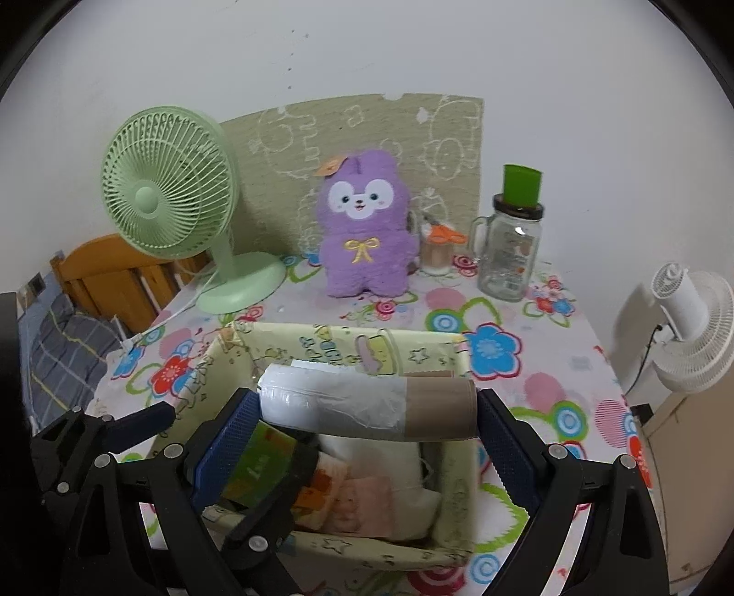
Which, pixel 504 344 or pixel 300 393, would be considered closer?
pixel 300 393

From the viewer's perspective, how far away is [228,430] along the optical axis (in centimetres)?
8.2

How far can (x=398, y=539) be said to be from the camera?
5.01 inches

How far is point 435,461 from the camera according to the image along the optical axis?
0.173 m

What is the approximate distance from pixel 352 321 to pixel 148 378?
0.302 metres

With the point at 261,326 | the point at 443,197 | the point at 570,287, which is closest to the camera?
the point at 261,326

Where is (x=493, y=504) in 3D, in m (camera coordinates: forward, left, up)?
(0.172, -0.104, -0.155)

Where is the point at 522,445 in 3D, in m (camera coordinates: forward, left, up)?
(0.069, -0.048, -0.040)

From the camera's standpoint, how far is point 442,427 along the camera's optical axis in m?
0.100

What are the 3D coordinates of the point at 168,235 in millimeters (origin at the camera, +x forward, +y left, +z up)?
(280, 246, 98)

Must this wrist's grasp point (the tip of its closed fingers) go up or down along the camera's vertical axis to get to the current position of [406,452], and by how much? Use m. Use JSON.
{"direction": "down", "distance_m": 0.047}

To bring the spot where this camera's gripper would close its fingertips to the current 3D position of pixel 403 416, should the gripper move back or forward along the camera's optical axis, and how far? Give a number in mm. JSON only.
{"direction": "back", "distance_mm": 27}

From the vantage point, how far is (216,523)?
9.6 cm

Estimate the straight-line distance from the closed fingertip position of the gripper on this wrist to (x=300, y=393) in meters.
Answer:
0.035

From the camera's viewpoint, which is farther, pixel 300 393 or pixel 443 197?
pixel 443 197

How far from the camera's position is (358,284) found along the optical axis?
0.390m

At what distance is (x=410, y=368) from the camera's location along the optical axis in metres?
0.213

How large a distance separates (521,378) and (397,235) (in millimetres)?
241

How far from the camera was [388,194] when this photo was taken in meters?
0.365

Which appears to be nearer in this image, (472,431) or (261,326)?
(472,431)

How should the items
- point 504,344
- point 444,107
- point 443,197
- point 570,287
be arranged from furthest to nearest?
point 570,287, point 443,197, point 444,107, point 504,344

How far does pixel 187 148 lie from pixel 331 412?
308mm

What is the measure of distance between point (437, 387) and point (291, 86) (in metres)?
0.478

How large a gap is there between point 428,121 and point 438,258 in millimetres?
221

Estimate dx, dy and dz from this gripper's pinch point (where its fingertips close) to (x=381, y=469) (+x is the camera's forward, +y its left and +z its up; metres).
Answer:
(0.019, -0.009, -0.056)

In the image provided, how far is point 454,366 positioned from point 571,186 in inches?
17.20

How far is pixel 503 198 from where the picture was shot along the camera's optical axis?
309 mm
